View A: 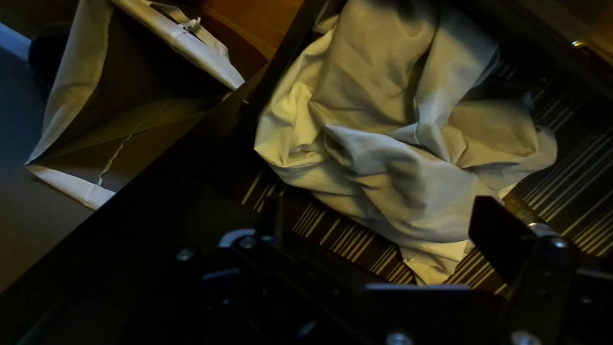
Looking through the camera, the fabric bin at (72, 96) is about seventy-five centimetres away.
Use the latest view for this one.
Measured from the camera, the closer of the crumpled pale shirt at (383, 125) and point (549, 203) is the crumpled pale shirt at (383, 125).
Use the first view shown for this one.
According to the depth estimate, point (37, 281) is twenty-one centimetres from the camera.
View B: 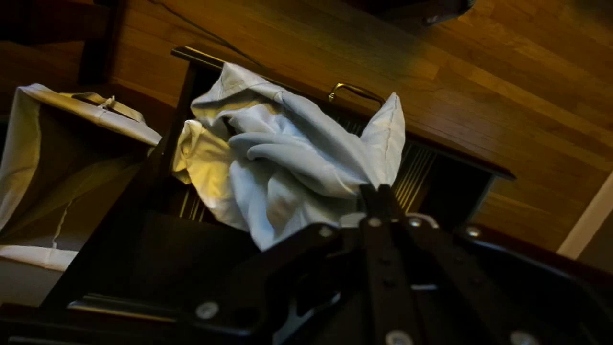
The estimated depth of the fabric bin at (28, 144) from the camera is eighty-eight centimetres.
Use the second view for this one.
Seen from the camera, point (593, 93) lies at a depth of one hundred seventy-eight centimetres.
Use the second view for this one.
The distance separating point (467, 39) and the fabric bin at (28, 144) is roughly one hundred sixty-two centimetres.
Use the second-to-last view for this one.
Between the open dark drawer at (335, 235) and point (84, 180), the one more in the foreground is the open dark drawer at (335, 235).
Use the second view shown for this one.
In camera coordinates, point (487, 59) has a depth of one hundred fifty-nine centimetres.
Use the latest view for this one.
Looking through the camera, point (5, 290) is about eighty-nine centimetres away.
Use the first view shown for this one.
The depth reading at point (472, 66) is twenty-nine centimetres.
